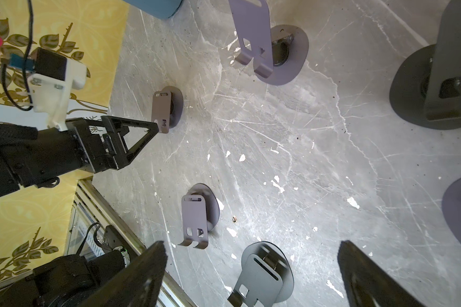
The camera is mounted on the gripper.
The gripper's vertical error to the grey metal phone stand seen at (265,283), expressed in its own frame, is 18.7 cm down.
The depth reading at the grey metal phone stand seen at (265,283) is 25.6 cm.
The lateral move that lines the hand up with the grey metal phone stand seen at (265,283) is 2.3 cm right.
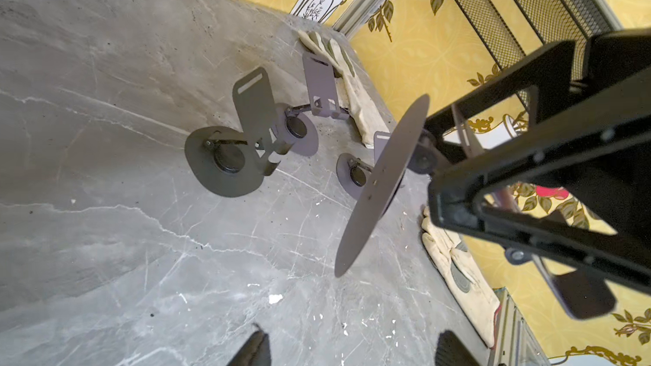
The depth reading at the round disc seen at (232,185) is 30.8 cm.
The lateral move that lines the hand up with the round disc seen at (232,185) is 12.3 cm left.
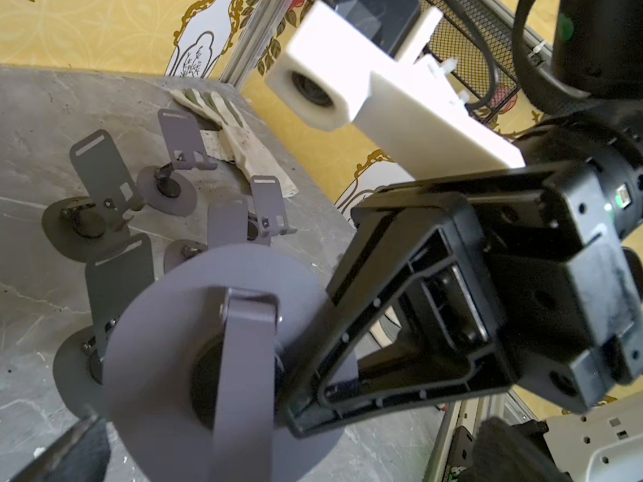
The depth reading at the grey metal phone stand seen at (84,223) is 40.6 cm.
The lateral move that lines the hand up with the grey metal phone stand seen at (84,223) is 21.4 cm left.
